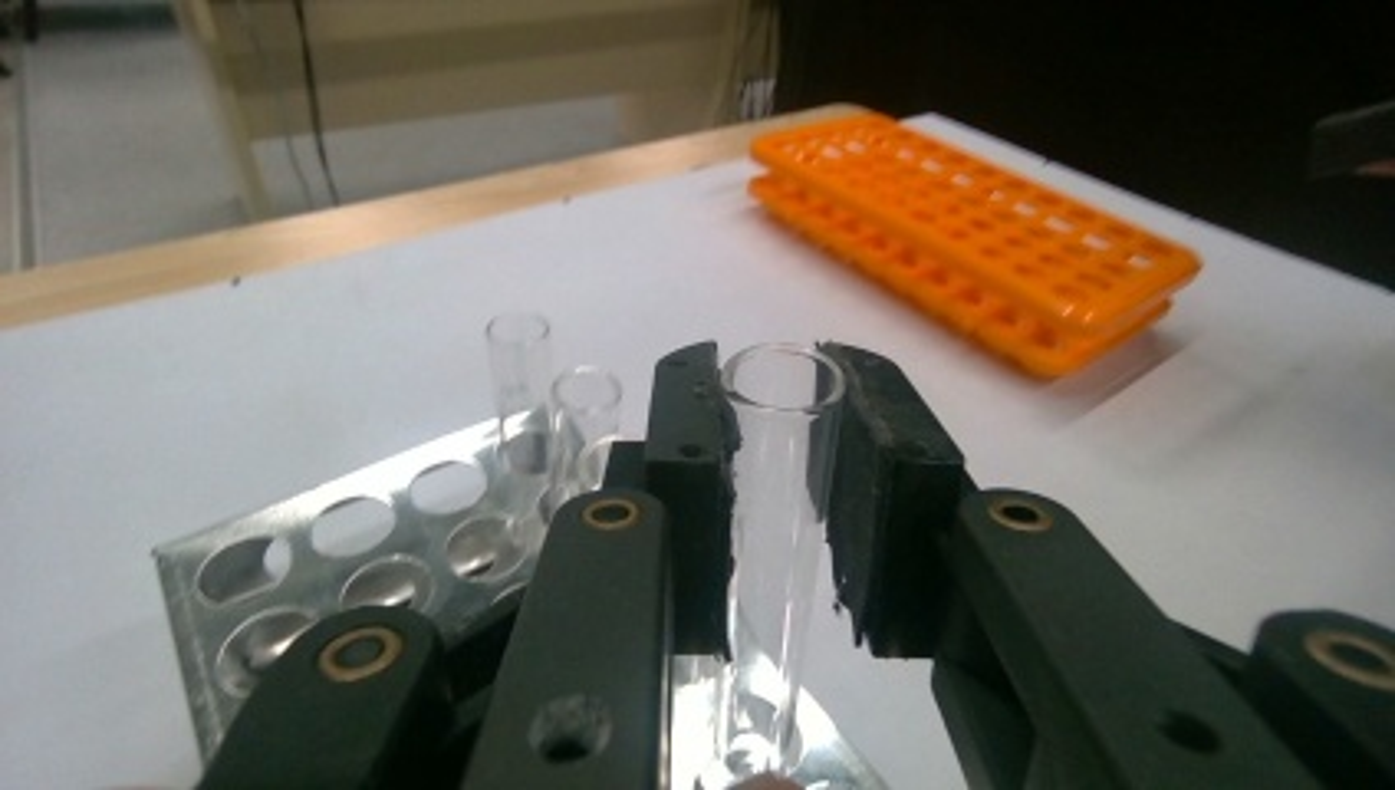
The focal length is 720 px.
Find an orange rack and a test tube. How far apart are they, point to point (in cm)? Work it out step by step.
Orange rack: at (1047, 278), depth ≈ 34.5 cm
Test tube: at (514, 334), depth ≈ 16.6 cm
Difference across the image ≈ 21.8 cm
Depth difference = 34.5 - 16.6 = 17.9 cm
Straight-line distance = sqrt(difference across the image^2 + depth difference^2) = sqrt(21.8^2 + 17.9^2) = 28.2 cm
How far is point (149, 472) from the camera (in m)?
0.268
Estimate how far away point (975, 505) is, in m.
0.075
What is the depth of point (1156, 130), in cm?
102.9
